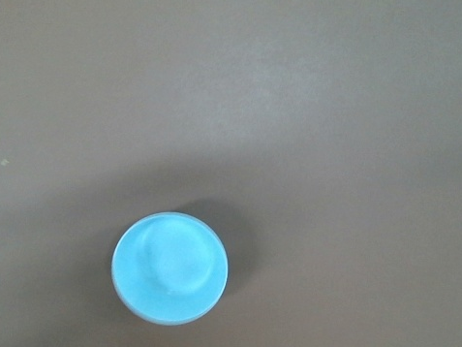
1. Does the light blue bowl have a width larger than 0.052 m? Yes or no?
Yes.
